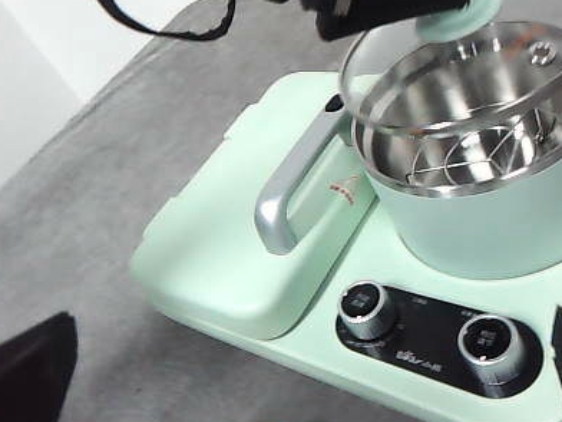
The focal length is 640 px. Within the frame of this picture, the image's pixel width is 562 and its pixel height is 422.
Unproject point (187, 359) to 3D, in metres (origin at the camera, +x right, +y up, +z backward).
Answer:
(-0.078, -0.124, -0.553)

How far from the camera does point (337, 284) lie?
45.5 cm

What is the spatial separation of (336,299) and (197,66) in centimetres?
58.2

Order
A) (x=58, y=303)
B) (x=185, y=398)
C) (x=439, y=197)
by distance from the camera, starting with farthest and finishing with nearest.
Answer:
(x=58, y=303), (x=185, y=398), (x=439, y=197)

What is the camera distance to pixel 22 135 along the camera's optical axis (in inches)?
62.55

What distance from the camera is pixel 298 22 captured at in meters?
0.895

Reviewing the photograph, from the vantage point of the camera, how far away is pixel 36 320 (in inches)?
26.98

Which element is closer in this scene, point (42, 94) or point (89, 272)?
point (89, 272)

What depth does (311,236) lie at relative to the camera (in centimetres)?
45.5

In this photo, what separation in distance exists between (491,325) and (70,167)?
0.676m

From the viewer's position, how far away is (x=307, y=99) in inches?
22.64

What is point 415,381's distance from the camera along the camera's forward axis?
0.380 metres

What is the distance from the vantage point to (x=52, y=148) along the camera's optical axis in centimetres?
95.9

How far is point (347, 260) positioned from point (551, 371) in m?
0.163

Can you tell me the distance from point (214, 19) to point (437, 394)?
803 millimetres

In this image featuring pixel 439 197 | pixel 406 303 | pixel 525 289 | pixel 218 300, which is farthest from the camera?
pixel 218 300

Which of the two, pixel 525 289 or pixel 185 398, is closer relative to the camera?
pixel 525 289

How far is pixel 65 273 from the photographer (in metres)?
0.720

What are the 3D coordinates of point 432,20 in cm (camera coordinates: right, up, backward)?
(9.1, 11.5, -38.2)

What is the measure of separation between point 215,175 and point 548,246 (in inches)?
11.29

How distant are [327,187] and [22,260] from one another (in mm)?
461

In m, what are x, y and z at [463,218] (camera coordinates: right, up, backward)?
(0.105, -0.005, -0.367)

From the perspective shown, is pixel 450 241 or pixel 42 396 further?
pixel 450 241
